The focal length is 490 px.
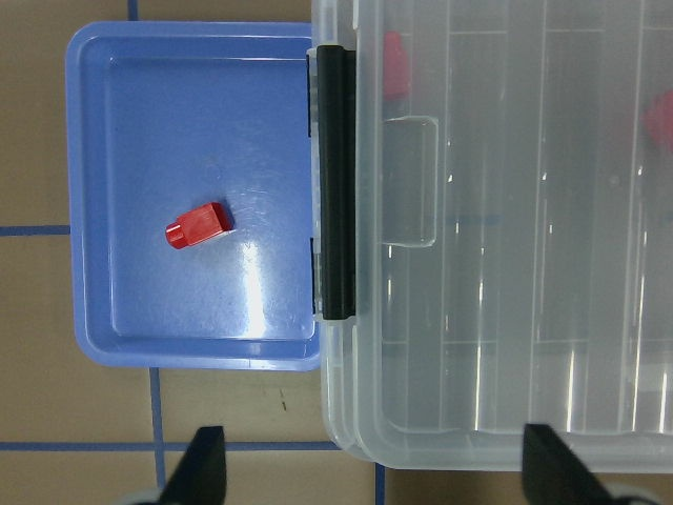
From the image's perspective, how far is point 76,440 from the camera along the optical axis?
1.733ft

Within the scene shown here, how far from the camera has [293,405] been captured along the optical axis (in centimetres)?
51.5

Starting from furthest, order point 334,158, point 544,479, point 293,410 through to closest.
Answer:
point 293,410 > point 334,158 > point 544,479

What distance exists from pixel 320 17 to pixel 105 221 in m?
0.315

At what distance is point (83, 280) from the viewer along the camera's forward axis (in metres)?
0.483

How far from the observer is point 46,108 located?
1.607 ft

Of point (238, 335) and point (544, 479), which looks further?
point (238, 335)

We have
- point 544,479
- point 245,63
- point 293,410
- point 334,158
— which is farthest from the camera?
point 293,410

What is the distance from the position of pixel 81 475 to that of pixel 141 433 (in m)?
0.087

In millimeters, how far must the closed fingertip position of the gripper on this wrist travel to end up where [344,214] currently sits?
178

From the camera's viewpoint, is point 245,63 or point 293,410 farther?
point 293,410

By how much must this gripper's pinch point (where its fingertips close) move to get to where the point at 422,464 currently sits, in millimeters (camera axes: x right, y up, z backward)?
(44, -88, -174)

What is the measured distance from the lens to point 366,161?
317 millimetres

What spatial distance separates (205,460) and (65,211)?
1.512ft

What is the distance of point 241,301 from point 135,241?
0.125 m

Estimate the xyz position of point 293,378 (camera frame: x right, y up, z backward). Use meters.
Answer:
(-0.049, -0.133, -0.511)

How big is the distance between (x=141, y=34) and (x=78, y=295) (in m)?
0.261

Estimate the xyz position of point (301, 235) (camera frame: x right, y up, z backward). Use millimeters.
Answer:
(-40, 17, -495)

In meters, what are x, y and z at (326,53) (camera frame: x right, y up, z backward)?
(-0.009, 0.125, -0.305)

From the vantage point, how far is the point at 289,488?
1.728ft

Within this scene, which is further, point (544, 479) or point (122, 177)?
point (122, 177)

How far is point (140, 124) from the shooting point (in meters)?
0.486

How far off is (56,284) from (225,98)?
0.264 metres

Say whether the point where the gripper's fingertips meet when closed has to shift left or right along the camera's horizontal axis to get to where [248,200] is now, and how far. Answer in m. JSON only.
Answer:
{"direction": "left", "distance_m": 0.105}

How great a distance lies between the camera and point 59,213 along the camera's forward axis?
501mm

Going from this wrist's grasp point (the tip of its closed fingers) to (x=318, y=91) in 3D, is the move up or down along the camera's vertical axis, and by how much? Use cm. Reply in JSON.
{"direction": "up", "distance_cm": 16.1}

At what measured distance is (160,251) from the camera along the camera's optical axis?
19.70 inches
